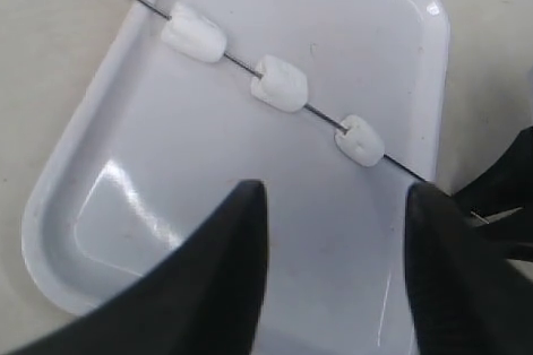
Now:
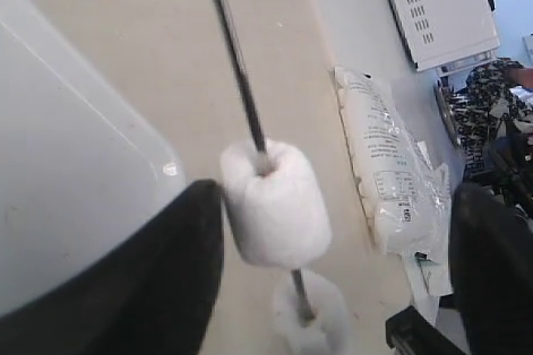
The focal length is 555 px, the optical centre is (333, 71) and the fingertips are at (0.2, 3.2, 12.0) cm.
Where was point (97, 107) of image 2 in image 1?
out of view
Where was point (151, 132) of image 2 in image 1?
out of view
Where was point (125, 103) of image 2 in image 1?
out of view
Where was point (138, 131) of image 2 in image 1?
out of view
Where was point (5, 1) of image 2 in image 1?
out of view
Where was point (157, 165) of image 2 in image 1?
[421, 6]
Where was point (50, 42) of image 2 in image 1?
out of view
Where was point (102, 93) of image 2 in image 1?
out of view
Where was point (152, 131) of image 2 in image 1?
out of view
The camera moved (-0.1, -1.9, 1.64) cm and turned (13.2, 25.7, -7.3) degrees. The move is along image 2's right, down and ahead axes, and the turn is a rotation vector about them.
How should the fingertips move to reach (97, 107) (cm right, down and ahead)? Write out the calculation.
Same point in image 1: out of view, so can't triangulate
Estimated depth ≈ 33.0 cm
Right of the camera = (x - centre x) * depth / focal length = (97 - 333) * 33.0 / 555 = -14.0 cm
Down from the camera = (y - centre y) * depth / focal length = (107 - 71) * 33.0 / 555 = 2.1 cm
From the fingertips = (right, down, depth) - fingertips = (-14.0, 2.1, 33.0) - (0.2, 3.2, 12.0) = (-14.2, -1.1, 21.0) cm
Between the fingers? no
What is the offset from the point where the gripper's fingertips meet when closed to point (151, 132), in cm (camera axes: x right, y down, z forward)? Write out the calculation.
Same point in image 1: out of view, so can't triangulate
Estimated depth ≈ 36.0 cm
Right of the camera = (x - centre x) * depth / focal length = (151 - 333) * 36.0 / 555 = -11.8 cm
Down from the camera = (y - centre y) * depth / focal length = (132 - 71) * 36.0 / 555 = 4.0 cm
From the fingertips = (right, down, depth) - fingertips = (-11.8, 4.0, 36.0) - (0.2, 3.2, 12.0) = (-12.0, 0.8, 24.0) cm
Between the fingers? no
